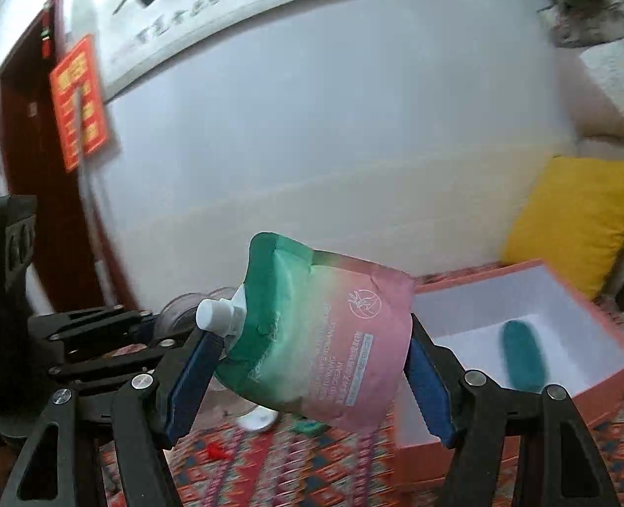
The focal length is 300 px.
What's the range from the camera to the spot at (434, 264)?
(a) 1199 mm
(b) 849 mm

b

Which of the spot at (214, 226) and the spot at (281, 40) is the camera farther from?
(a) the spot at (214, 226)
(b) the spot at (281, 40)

a

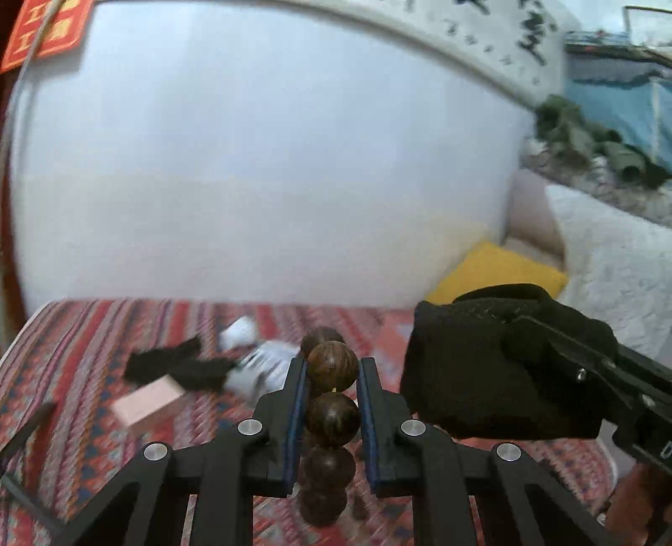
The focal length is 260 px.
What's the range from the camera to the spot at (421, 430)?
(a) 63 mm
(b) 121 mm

a

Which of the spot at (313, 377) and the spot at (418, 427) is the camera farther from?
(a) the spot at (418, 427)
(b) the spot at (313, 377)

b

